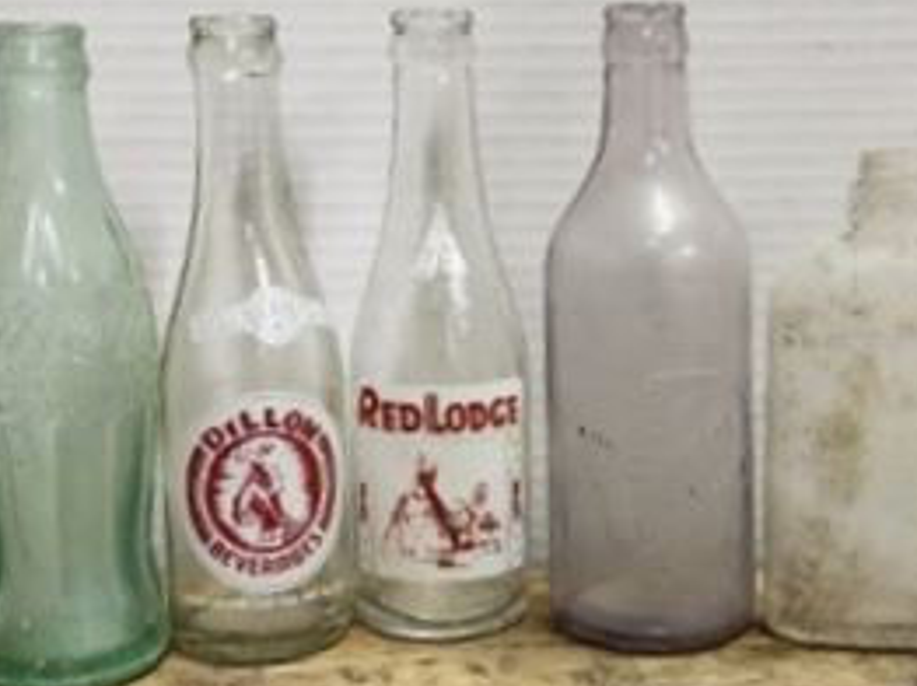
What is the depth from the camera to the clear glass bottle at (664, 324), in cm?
65.6
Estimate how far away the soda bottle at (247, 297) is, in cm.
64.6
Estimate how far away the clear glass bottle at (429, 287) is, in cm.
66.4
